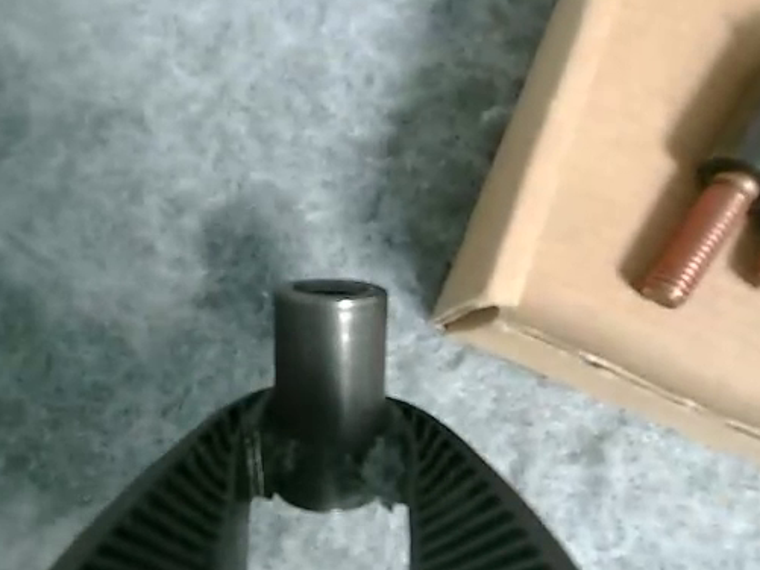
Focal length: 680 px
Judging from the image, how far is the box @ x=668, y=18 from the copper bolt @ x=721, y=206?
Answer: 49 millimeters
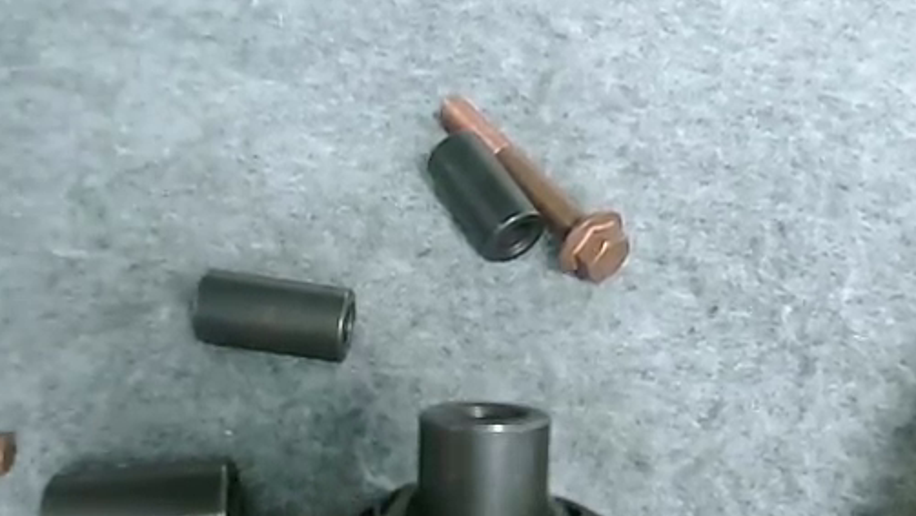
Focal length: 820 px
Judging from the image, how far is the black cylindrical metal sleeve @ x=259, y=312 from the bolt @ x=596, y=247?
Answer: 83 millimeters
